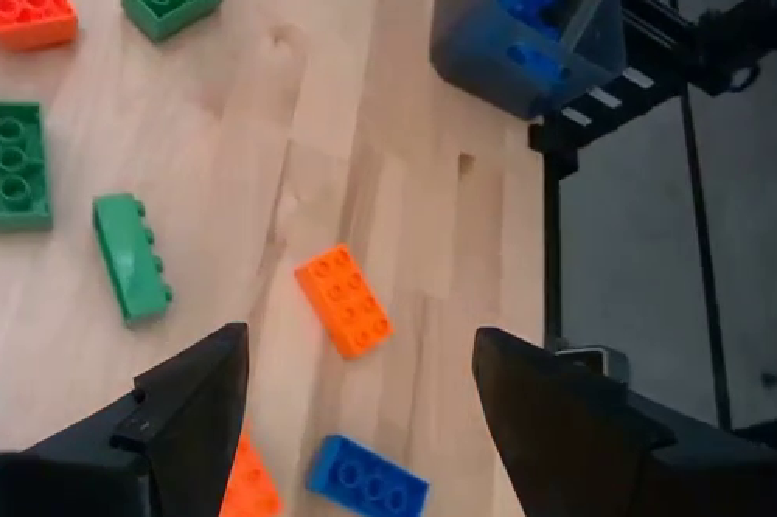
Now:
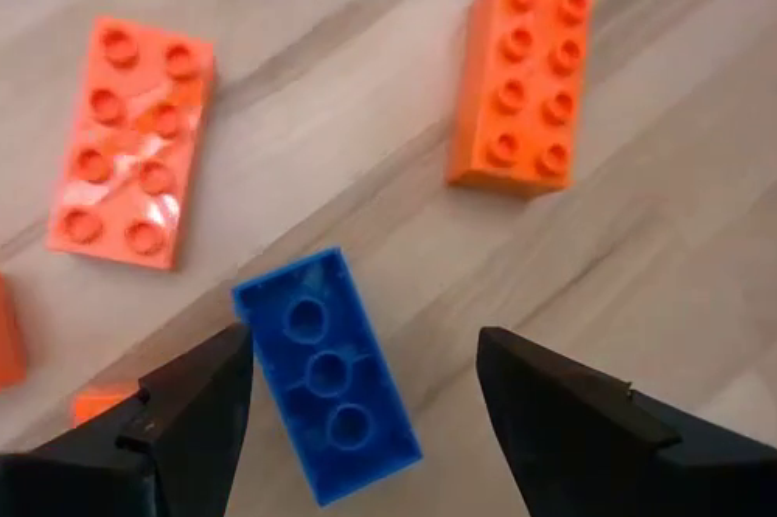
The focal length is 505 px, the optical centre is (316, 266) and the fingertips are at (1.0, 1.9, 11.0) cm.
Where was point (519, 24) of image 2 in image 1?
[328, 282]
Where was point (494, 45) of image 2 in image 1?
[326, 296]
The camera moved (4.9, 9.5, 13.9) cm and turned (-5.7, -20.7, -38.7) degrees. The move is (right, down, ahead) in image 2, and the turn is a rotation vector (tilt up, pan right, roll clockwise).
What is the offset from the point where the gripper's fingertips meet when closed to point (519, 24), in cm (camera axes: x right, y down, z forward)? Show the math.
In image 1: (328, 282)
Lens distortion: small
Without the rotation = (328, 282) rotated by (5.7, 20.7, 38.7) degrees = (509, 302)
Disparity in y = 302 − 24 = 278 px
Pixels from centre = 302 − 266 = 36 px
Depth = (focal length × move down − pixels from centre × move ahead) / disparity = (505 × 9.5 − 36 × 13.9) / 278 = (4797.5 − 500.4) / 278 = 4297.1 / 278 = 15.5 cm
Right of the camera = (x − centre x) × depth / focal length = (519 − 316) × 15.5 / 505 = 6.2 cm
Down from the camera = (y − centre y) × depth / focal length = (24 − 266) × 15.5 / 505 = -7.4 cm
From the fingertips = (right, down, depth) − fingertips = (6.2, -7.4, 15.5) − (1.0, 1.9, 11.0) = (5.2, -9.3, 4.5) cm
Between the fingers? no
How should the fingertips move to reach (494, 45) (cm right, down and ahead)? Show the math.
In image 1: (326, 296)
Lens distortion: small
Without the rotation = (326, 296) rotated by (5.7, 20.7, 38.7) degrees = (497, 312)
Disparity in y = 312 − 45 = 267 px
Pixels from centre = 312 − 266 = 46 px
Depth = (focal length × move down − pixels from centre × move ahead) / disparity = (505 × 9.5 − 46 × 13.9) / 267 = (4797.5 − 639.4) / 267 = 4158.1 / 267 = 15.6 cm
Right of the camera = (x − centre x) × depth / focal length = (494 − 316) × 15.6 / 505 = 5.5 cm
Down from the camera = (y − centre y) × depth / focal length = (45 − 266) × 15.6 / 505 = -6.8 cm
From the fingertips = (right, down, depth) − fingertips = (5.5, -6.8, 15.6) − (1.0, 1.9, 11.0) = (4.5, -8.7, 4.6) cm
Between the fingers? no
